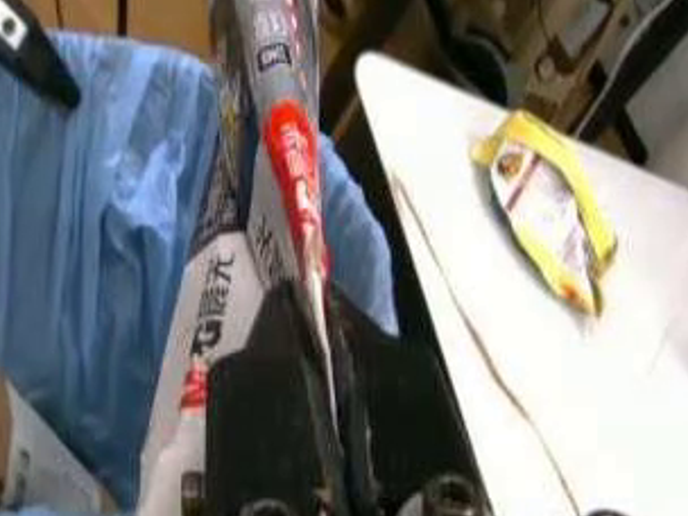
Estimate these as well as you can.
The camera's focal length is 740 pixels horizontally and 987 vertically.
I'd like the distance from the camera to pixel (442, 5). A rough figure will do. 2.36 m
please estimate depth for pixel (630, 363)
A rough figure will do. 0.48 m
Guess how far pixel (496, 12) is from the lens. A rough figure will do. 2.56 m
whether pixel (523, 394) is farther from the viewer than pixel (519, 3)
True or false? false
